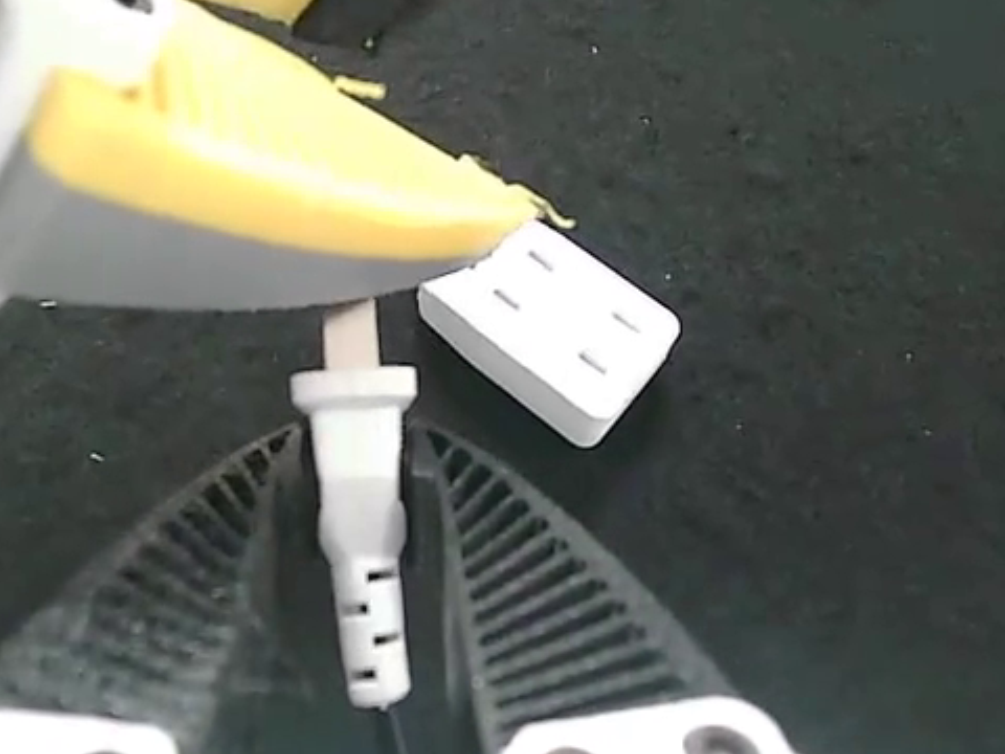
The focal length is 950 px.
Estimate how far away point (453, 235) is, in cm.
10.4
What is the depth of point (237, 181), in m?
0.077
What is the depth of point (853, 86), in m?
0.245
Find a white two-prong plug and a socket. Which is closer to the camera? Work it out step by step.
White two-prong plug: pixel (356, 507), depth ≈ 11.7 cm
Socket: pixel (555, 331), depth ≈ 18.6 cm
Depths: 11.7 < 18.6
Answer: white two-prong plug
